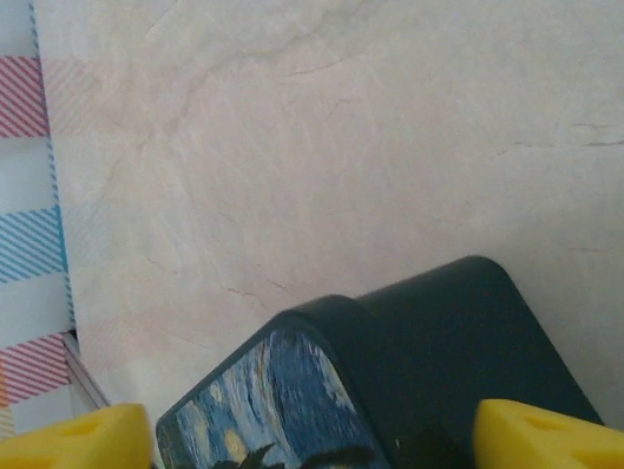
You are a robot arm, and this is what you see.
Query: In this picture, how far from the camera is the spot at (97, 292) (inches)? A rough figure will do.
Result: approx. 18 inches
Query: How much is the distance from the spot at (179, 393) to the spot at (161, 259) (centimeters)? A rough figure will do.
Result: approx. 11 centimeters
